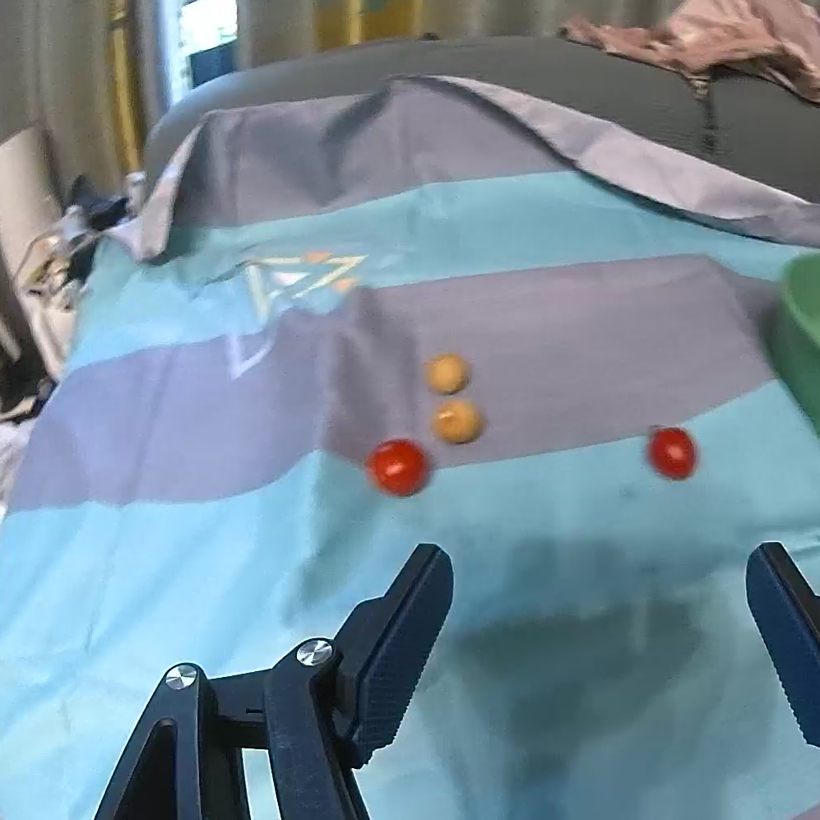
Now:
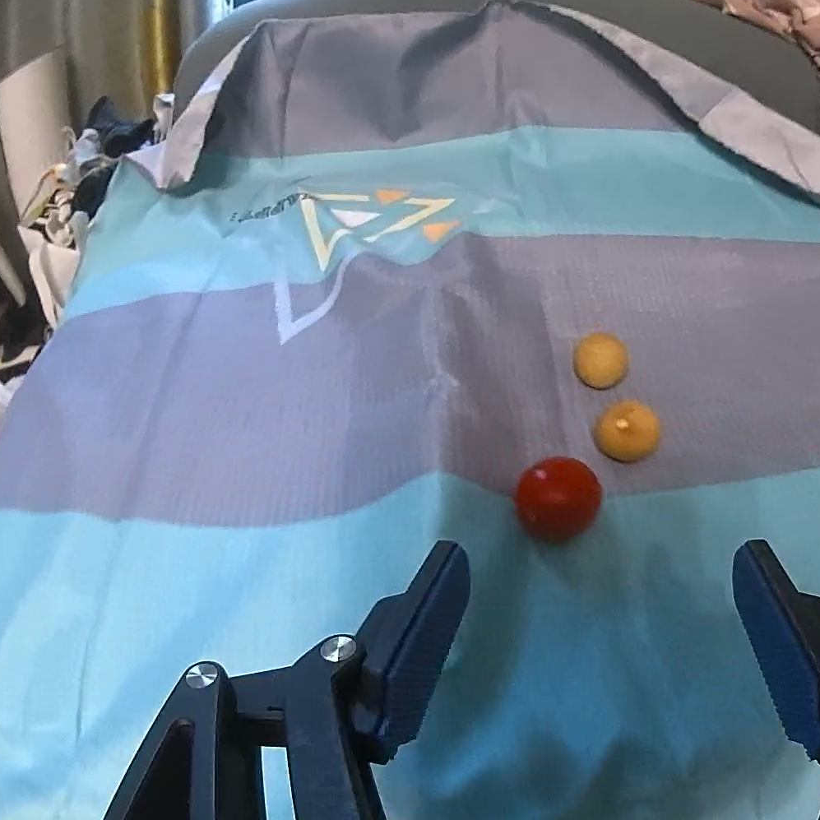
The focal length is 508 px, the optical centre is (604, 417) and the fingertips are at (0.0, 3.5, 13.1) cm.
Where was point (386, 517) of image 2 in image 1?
[287, 484]
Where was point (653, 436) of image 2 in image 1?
[470, 423]
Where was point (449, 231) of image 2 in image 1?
[352, 285]
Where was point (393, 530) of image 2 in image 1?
[289, 491]
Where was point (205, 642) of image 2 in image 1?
[176, 576]
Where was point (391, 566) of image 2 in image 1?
[283, 515]
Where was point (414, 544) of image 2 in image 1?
[297, 497]
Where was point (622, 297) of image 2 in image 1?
[478, 322]
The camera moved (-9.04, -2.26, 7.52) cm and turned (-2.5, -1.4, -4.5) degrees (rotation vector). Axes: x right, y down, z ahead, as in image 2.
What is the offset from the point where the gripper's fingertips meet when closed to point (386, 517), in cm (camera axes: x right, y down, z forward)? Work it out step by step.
Match in image 1: (287, 484)
Lens distortion: too large to triangulate
Depth by eye ≈ 16.4 cm
Right of the camera ≈ -7.6 cm
Down from the camera ≈ 3.5 cm
From the fingertips = (right, down, depth) − fingertips = (-7.6, 3.5, 16.4) − (0.0, 3.5, 13.1) = (-7.6, 0.0, 3.3) cm
Is that point where the fingertips would close? no
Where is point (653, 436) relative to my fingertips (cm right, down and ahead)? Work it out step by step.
Match in image 1: (470, 423)
Lens distortion: small
With the camera's turn undone = (470, 423) rotated by (2.5, 1.4, 4.5) degrees = (484, 391)
Disparity in x = 484 − 653 = -169 px
Pixels from centre = 484 − 604 = -120 px
Depth = (focal length × move right − pixels from centre × move ahead) / disparity = (508 × (-9.04) − (-120) × 7.52) / (-169) = (-4592.32 − (-902.4)) / (-169) = -3689.92 / (-169) = 21.8 cm
Right of the camera = (x − centre x) × depth / focal length = (653 − 604) × 21.8 / 508 = 2.1 cm
Down from the camera = (y − centre y) × depth / focal length = (436 − 417) × 21.8 / 508 = 0.8 cm
From the fingertips = (right, down, depth) − fingertips = (2.1, 0.8, 21.8) − (0.0, 3.5, 13.1) = (2.1, -2.7, 8.7) cm
Is that point where the fingertips would close? no
